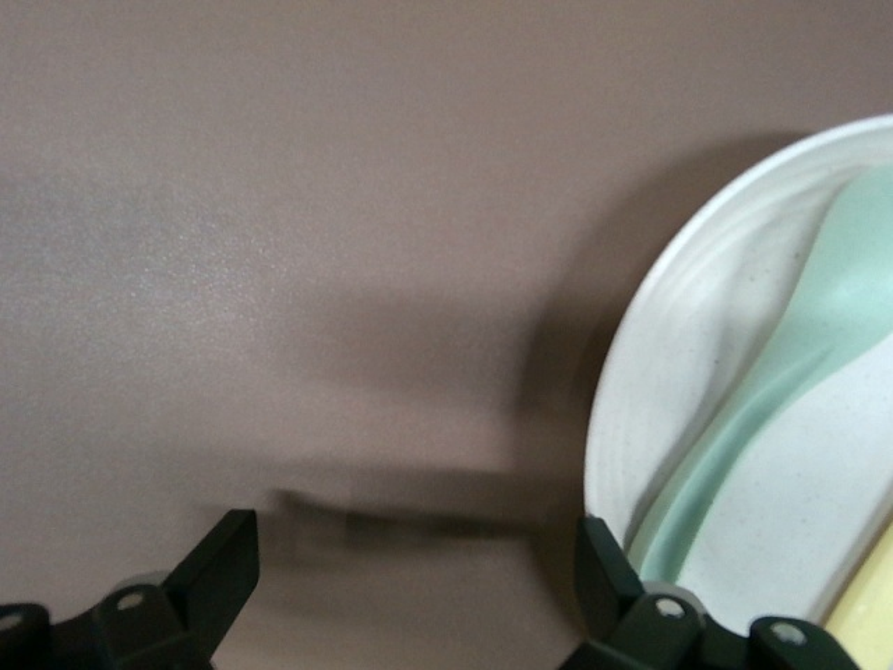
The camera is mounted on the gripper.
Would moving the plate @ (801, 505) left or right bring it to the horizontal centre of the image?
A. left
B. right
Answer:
A. left
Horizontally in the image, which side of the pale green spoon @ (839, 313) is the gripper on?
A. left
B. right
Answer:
A. left
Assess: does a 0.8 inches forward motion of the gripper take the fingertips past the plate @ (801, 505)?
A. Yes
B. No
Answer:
A. Yes
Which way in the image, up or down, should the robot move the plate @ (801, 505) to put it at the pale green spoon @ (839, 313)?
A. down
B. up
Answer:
B. up
